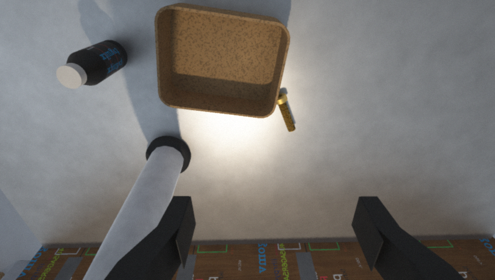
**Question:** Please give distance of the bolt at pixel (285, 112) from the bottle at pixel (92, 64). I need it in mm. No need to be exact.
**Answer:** 310 millimeters

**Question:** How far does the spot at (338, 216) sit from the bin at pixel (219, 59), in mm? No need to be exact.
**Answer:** 485 millimeters

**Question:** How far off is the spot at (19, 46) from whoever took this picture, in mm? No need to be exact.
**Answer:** 411 millimeters

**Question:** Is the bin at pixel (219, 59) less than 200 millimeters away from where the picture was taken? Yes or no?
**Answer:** No

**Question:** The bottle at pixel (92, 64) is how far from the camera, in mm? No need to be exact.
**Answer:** 334 millimeters

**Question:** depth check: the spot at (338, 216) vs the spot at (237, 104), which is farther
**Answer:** The spot at (338, 216)

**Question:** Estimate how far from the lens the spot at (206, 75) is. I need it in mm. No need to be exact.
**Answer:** 436 millimeters

